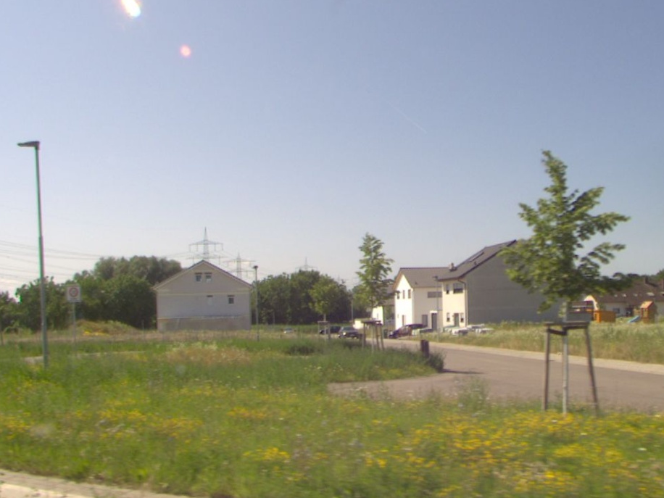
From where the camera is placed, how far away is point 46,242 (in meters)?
22.0

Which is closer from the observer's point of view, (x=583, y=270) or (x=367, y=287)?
(x=583, y=270)

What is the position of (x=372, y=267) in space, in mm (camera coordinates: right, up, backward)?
(1503, -651, -25750)

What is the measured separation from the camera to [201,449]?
21.4 ft

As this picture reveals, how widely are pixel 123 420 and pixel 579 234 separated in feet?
22.7

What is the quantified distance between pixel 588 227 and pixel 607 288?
3.26 ft

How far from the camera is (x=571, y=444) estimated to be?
6.15 meters

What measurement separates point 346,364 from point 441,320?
55.7 metres

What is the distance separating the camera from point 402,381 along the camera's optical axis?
21098 mm

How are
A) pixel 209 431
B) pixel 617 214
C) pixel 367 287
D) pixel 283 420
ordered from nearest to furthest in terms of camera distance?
pixel 209 431
pixel 283 420
pixel 617 214
pixel 367 287

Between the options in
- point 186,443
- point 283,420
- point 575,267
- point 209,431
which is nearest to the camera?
point 186,443

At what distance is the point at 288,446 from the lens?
6679 millimetres

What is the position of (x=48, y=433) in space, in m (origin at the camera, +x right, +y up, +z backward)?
(-2.74, -1.74, -7.08)

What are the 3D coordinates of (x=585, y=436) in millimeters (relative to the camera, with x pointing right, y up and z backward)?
(2293, -1613, -6124)

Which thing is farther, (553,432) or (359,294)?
(359,294)

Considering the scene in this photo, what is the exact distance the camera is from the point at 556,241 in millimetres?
10642

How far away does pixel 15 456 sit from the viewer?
687 cm

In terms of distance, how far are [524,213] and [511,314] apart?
191 feet

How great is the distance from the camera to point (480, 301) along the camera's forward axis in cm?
6717

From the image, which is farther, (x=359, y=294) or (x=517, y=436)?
(x=359, y=294)

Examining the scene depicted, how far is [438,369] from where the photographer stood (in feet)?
79.5

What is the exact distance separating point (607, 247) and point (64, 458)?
779 cm

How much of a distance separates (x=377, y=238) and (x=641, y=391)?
11.2 meters
